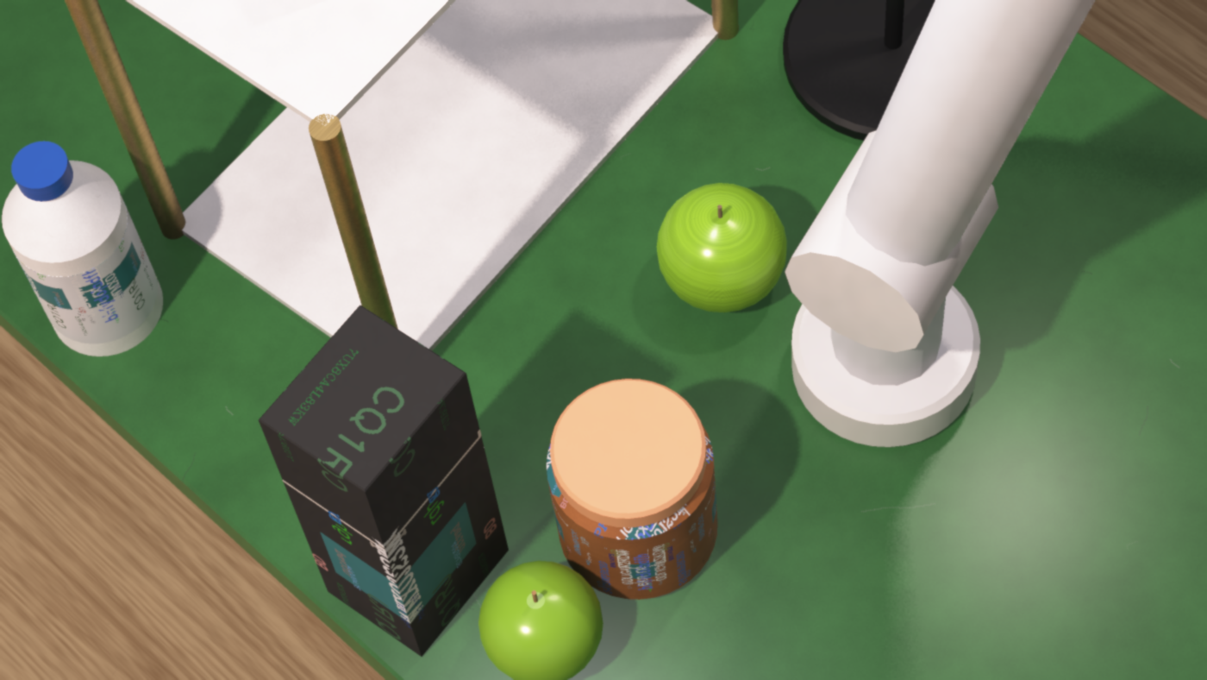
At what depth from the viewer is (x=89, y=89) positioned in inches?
61.39

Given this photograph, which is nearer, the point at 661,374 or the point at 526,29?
the point at 661,374

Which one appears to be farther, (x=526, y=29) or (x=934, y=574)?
(x=526, y=29)

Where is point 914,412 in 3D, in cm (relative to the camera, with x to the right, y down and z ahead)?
(16.9, 3.9, 137.5)

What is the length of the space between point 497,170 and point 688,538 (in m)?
0.294

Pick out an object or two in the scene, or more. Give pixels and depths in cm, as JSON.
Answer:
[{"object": "bottle", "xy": [80, 252], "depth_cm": 137.4}, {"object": "box", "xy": [389, 478], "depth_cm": 119.8}]

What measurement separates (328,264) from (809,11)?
12.96 inches

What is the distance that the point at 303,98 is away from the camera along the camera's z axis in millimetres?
1222

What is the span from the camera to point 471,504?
1.305 metres

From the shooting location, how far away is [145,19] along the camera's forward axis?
1582mm

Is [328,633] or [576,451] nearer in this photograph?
[576,451]

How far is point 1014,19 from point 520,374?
476mm

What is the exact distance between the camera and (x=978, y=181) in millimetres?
1186

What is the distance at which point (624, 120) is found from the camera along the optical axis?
4.971ft

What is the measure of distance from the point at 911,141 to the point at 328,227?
44.6 cm

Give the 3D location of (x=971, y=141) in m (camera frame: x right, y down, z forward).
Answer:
(0.166, -0.089, 1.143)

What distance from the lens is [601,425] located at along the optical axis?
1307 millimetres

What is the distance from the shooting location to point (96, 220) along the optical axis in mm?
1374
